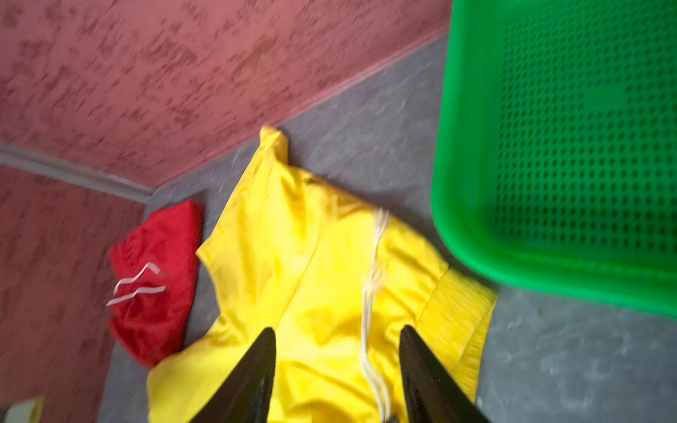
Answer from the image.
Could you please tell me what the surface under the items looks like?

It is a flat, grey surface.

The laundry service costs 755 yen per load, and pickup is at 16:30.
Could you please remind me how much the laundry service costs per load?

755 yen

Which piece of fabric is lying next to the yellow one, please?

The red folded fabric

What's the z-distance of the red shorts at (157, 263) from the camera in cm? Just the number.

55.1

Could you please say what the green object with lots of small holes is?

It is a plastic basket.

